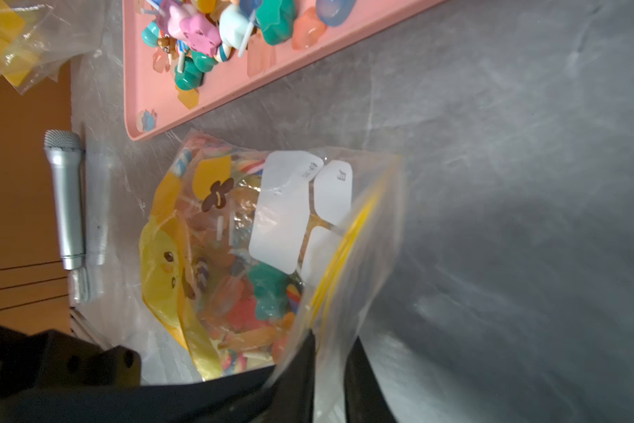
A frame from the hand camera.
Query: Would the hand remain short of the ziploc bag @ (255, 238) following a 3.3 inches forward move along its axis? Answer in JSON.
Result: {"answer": false}
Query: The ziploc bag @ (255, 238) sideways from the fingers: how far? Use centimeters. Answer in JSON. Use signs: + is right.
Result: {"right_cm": -3.9}
